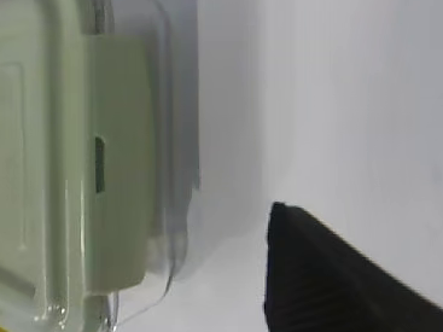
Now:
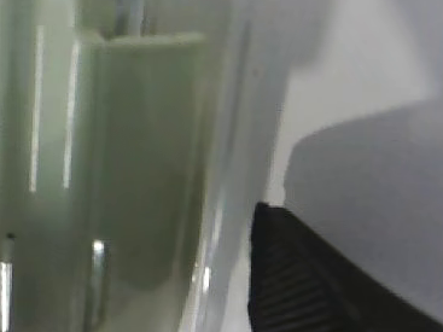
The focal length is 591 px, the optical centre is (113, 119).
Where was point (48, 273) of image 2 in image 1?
[61, 163]
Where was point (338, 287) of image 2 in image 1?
on the gripper
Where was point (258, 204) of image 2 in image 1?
on the gripper
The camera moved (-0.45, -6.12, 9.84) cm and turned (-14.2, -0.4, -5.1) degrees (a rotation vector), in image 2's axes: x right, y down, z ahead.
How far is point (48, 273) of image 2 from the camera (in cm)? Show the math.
Match in image 1: (61, 163)
Lens distortion: small
Without the rotation = (61, 163) rotated by (14.2, 0.4, 5.1) degrees = (67, 11)
Disparity in y = 11 − 273 = -262 px
Pixels from centre = 11 − 119 = -108 px
Depth = (focal length × move down − pixels from centre × move ahead) ÷ disparity = (591 × (-6.12) − (-108) × 9.84) ÷ (-262) = (-3616.92 − (-1062.72)) ÷ (-262) = -2554.2 ÷ (-262) = 9.7 cm
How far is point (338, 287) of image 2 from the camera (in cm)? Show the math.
Match in image 1: it moves with the camera, so can't triangulate
Depth ≈ 8.6 cm
